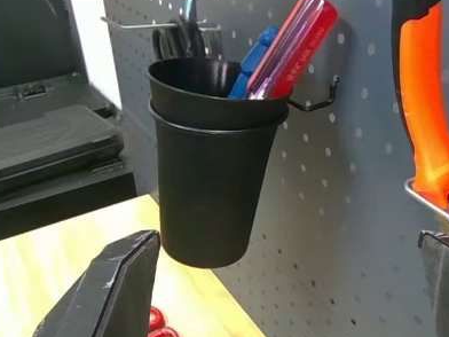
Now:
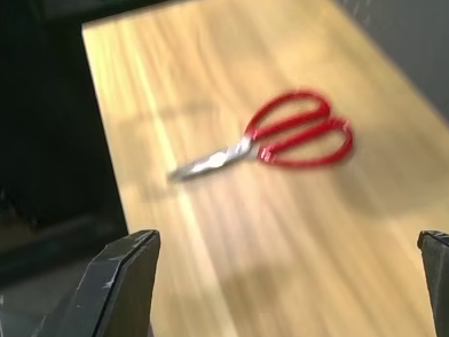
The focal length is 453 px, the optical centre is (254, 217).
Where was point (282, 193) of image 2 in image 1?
out of view
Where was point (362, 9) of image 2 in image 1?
hidden
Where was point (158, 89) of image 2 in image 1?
[14, 313]
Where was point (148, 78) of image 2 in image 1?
[5, 303]
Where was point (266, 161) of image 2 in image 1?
out of view
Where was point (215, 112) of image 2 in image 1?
hidden
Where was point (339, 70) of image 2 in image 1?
[173, 282]
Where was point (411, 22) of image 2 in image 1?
hidden
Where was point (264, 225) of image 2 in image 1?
out of view
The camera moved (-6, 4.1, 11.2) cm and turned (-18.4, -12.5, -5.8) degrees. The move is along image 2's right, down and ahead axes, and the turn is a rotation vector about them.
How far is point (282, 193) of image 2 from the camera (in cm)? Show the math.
Same point in image 1: out of view, so can't triangulate
Depth ≈ 36.5 cm
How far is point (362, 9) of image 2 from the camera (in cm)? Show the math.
Same point in image 1: hidden, so can't triangulate
Depth ≈ 46.7 cm
